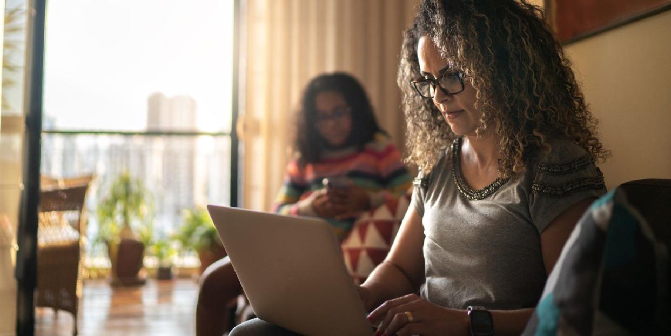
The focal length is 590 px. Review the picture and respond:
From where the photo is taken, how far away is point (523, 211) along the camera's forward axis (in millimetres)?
1072

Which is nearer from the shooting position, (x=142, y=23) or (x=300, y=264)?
(x=300, y=264)

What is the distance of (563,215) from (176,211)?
4879mm

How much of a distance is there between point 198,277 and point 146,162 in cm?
136

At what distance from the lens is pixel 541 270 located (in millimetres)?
1082

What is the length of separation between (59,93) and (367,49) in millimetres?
2902

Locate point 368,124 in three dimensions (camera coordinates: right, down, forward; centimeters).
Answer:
(14, -19, 252)

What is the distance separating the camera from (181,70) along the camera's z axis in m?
5.15

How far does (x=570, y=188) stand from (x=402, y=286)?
466 millimetres

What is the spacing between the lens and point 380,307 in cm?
106

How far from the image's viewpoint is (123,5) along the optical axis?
507 centimetres

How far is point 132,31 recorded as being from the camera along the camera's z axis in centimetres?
511

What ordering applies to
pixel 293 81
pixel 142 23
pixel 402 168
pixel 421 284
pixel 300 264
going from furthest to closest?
pixel 142 23 → pixel 293 81 → pixel 402 168 → pixel 421 284 → pixel 300 264

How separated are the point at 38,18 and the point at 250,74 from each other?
147 centimetres

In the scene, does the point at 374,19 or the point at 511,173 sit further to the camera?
the point at 374,19

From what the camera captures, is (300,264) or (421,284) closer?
(300,264)

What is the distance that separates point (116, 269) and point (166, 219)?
3.58 feet

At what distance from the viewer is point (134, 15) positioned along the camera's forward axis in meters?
5.09

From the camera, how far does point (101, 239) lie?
14.9ft

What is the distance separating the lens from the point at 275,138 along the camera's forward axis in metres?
3.79

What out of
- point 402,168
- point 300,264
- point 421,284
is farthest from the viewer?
point 402,168

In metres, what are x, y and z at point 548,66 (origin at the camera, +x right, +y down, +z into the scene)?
(0.42, -0.20, 1.17)

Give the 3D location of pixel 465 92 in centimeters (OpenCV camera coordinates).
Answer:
(26, -15, 120)
